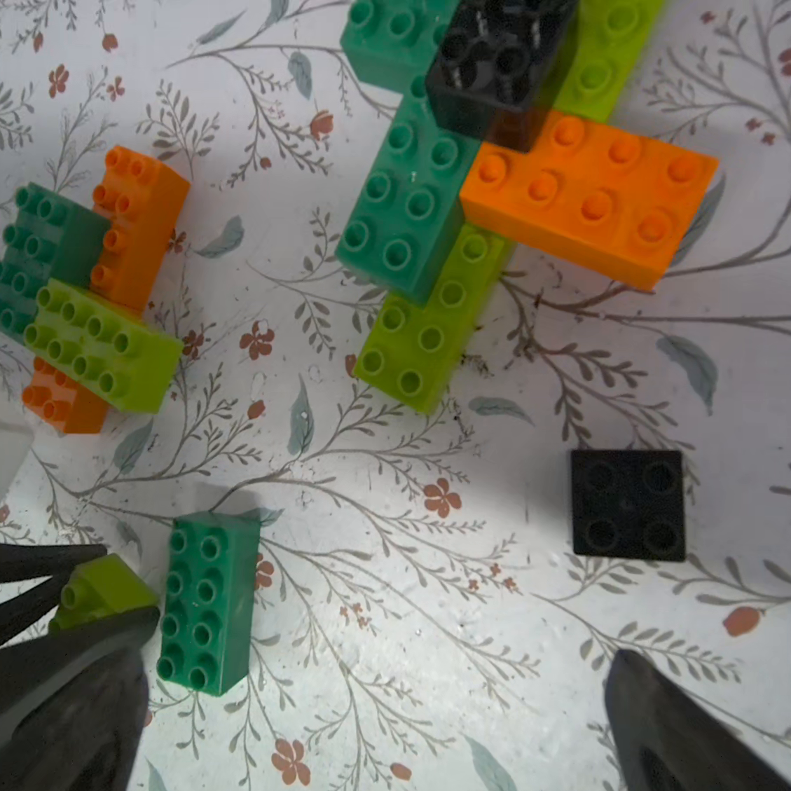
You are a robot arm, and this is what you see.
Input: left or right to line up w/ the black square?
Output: I'd say right.
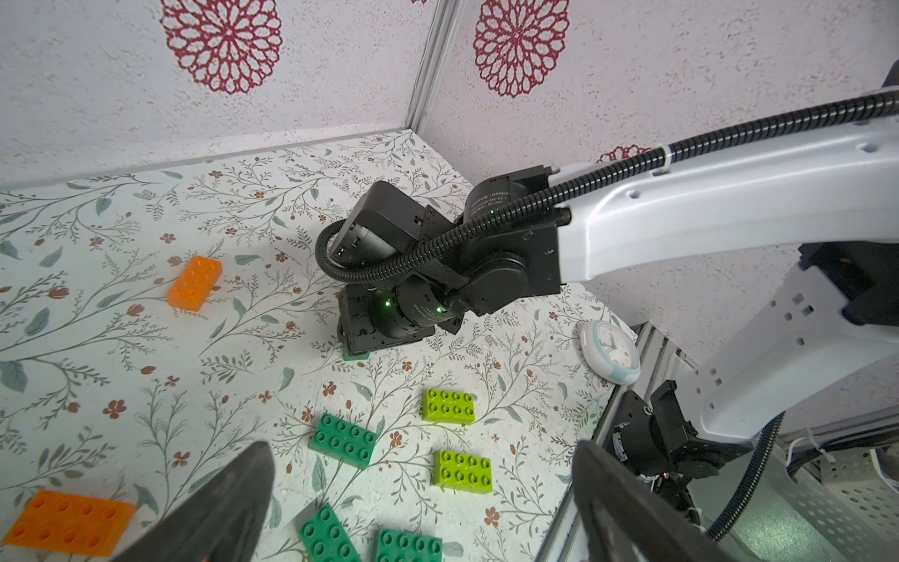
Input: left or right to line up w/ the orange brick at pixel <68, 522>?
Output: I'd say left.
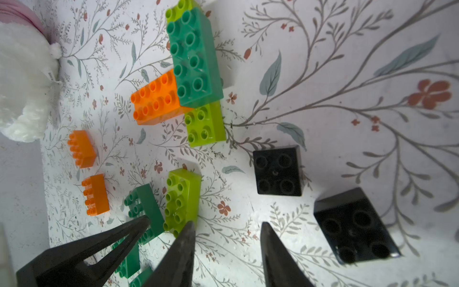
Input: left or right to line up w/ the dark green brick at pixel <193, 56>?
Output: I'd say left.
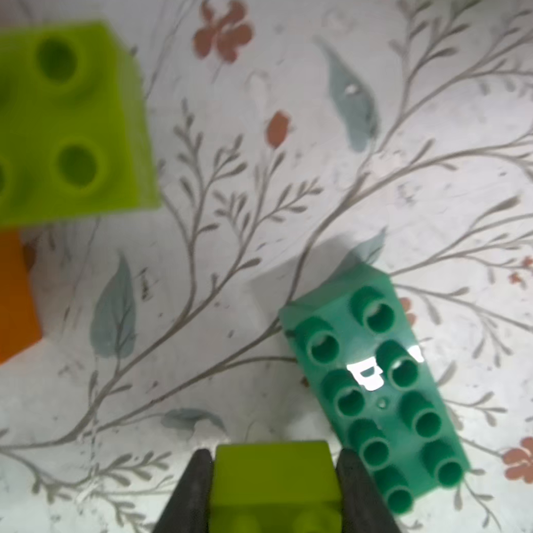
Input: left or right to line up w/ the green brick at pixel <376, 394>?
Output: I'd say right.
